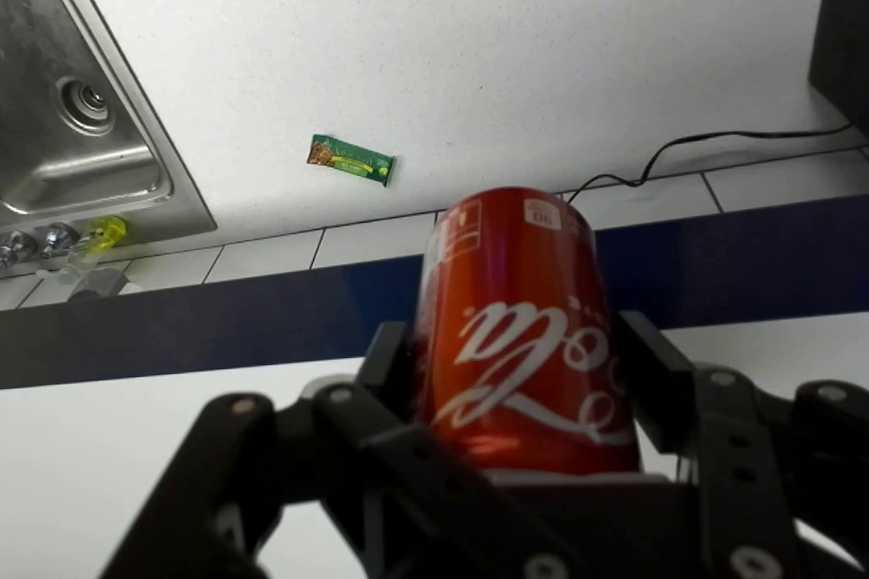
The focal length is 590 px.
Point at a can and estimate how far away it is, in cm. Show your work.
Pixel: (523, 322)
Opposite edges: (414, 340), (612, 327)
Apparent size = sqrt((612 - 414)^2 + (340 - 327)^2) = 198 px
Actual size ≈ 5.1 cm
Distance = focal length * actual size / apparent size = 590 * 5.1 / 198 = 15.2 cm
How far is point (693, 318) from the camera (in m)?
0.23
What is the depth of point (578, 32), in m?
0.77
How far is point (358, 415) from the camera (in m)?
0.11
